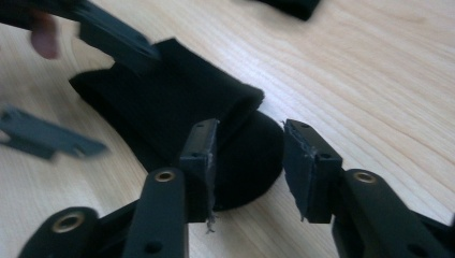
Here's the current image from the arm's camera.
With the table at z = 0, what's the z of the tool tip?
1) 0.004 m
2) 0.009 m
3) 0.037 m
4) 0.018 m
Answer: 3
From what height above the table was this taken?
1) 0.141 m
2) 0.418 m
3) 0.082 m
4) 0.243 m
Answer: 1
